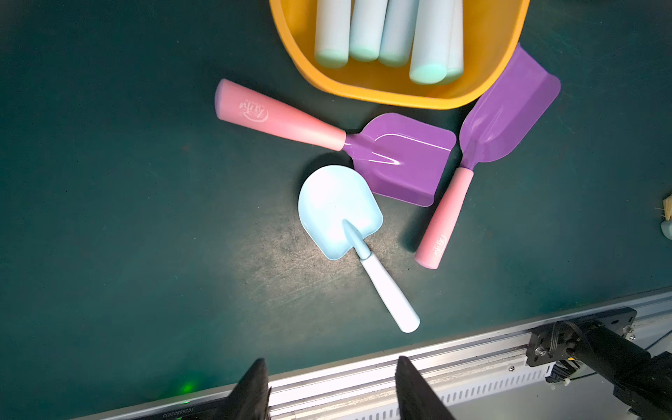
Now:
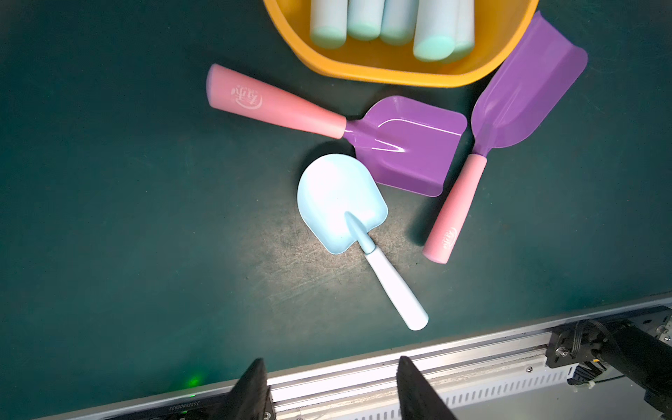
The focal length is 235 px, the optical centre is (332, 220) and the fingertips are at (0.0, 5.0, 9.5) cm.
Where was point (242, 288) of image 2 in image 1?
[241, 293]
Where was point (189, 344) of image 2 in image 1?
[185, 349]
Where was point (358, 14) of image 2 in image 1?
[359, 38]
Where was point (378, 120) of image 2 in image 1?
[375, 134]
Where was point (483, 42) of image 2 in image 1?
[471, 70]
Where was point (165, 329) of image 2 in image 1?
[161, 335]
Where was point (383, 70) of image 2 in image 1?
[381, 92]
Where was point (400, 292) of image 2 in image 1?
[394, 296]
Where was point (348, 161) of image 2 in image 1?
[347, 172]
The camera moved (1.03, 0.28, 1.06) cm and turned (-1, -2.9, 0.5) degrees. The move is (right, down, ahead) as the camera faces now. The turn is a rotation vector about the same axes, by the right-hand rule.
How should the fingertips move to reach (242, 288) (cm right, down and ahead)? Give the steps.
Same point in image 1: (241, 293)
Lens distortion: small
Corrected for the turn = (241, 293) rotated by (1, 2.9, -0.5) degrees = (255, 288)
Disparity in x = 255 - 242 = 13 px
Pixels from centre = 255 - 332 = -77 px
Depth = (focal length * move right - pixels from centre * move ahead) / disparity = (235 * 1.03 - (-77) * 1.06) / 13 = (242.05 - (-81.62)) / 13 = 323.67 / 13 = 24.9 cm
Right of the camera: about -9.5 cm
Down from the camera: about 6.7 cm
Offset = (right, down, depth) - fingertips = (-9.5, 6.7, 24.9) - (0.0, 5.0, 9.5) = (-9.5, 1.7, 15.4) cm
Between the fingers? no
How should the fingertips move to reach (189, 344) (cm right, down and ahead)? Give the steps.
Same point in image 1: (185, 349)
Lens distortion: small
Corrected for the turn = (185, 349) rotated by (1, 2.9, -0.5) degrees = (203, 341)
Disparity in x = 203 - 189 = 14 px
Pixels from centre = 203 - 332 = -129 px
Depth = (focal length * move right - pixels from centre * move ahead) / disparity = (235 * 1.03 - (-129) * 1.06) / 14 = (242.05 - (-136.74)) / 14 = 378.79 / 14 = 27.1 cm
Right of the camera: about -16.6 cm
Down from the camera: about 13.3 cm
Offset = (right, down, depth) - fingertips = (-16.6, 13.3, 27.1) - (0.0, 5.0, 9.5) = (-16.6, 8.3, 17.6) cm
Between the fingers? no
